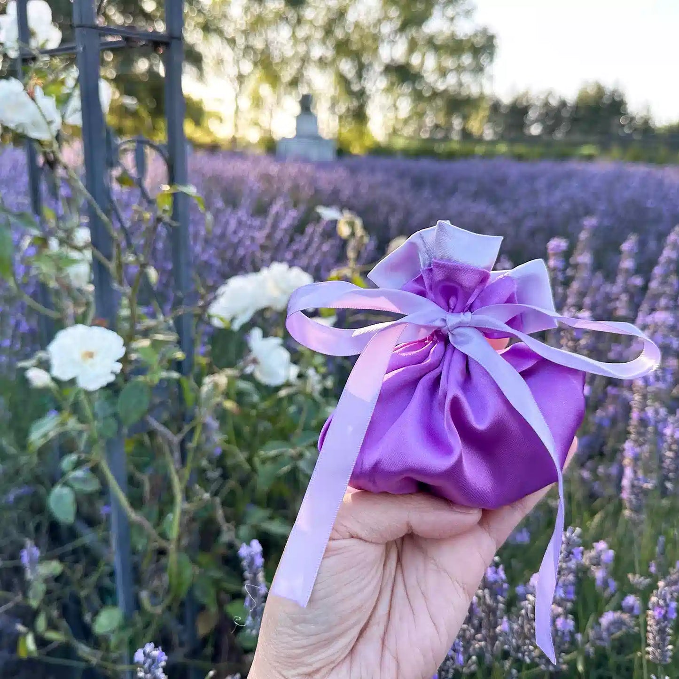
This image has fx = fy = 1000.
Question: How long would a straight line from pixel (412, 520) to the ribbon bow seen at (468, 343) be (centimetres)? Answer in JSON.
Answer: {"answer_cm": 7.2}

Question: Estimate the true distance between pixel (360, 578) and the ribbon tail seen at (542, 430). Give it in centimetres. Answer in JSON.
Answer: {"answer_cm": 9.5}

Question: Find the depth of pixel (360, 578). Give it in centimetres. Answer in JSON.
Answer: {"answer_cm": 39.6}

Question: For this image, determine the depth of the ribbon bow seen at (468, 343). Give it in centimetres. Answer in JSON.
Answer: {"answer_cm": 38.5}

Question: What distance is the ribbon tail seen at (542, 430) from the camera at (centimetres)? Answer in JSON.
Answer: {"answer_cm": 36.4}

